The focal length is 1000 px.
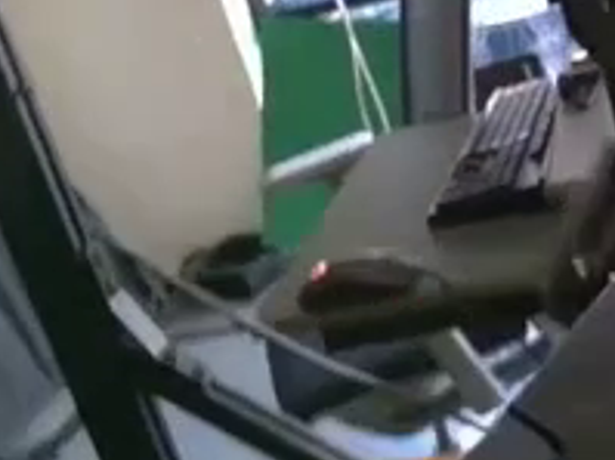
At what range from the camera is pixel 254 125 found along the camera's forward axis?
390.9 centimetres

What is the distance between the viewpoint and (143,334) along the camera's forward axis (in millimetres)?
662

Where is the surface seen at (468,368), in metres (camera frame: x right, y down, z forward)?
(0.251, 0.219, 1.581)

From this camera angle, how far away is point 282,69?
11.925 ft

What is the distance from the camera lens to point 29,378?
3.43 meters

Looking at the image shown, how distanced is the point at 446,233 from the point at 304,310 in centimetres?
19.1

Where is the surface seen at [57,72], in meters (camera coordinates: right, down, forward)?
(-0.826, -0.551, 3.779)

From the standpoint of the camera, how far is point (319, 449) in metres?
0.66

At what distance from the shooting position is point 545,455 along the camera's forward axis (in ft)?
0.22

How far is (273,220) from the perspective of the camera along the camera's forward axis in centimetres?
376.2

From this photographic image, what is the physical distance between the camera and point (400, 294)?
1.03m

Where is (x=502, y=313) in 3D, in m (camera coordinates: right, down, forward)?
(0.193, 0.085, 0.999)

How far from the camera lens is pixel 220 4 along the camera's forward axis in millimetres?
3785

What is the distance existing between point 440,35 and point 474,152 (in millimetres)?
528
